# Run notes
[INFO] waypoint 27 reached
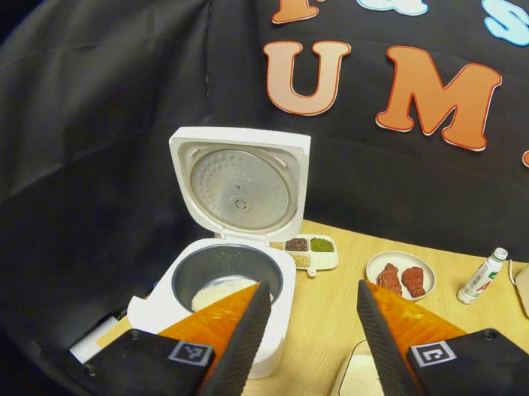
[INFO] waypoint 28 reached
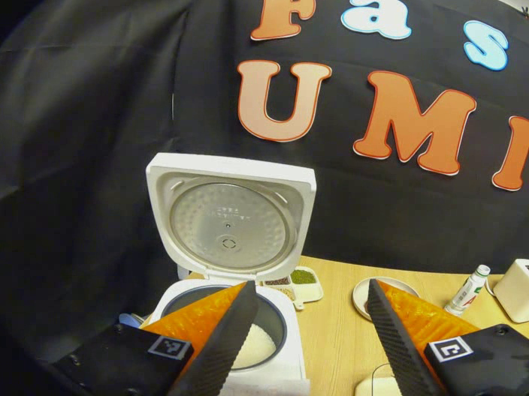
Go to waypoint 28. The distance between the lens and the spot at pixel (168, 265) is 46.4 inches.
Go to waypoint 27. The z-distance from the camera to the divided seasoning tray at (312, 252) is 26.8 inches.
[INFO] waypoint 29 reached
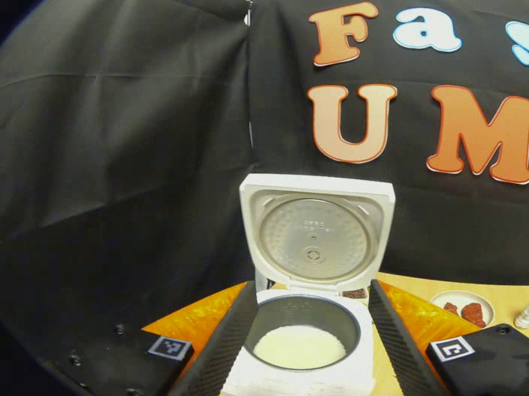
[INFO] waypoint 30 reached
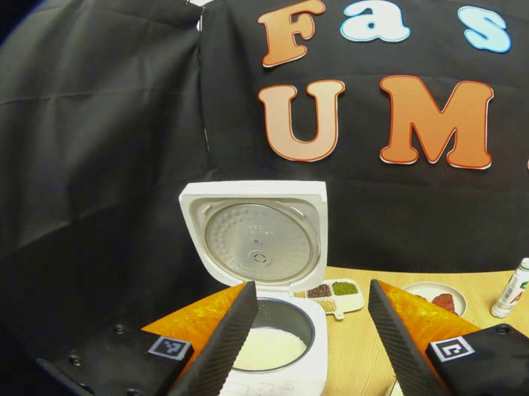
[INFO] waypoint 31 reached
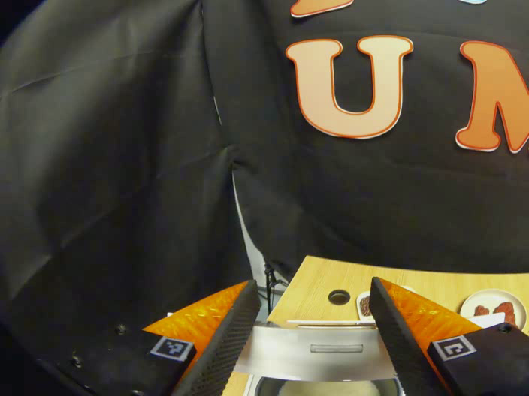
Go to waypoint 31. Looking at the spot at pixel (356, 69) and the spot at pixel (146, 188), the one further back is the spot at pixel (146, 188).
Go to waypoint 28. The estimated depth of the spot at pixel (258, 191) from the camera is 12.8 inches.
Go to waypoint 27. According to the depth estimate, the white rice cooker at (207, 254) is 18.9 inches from the camera.
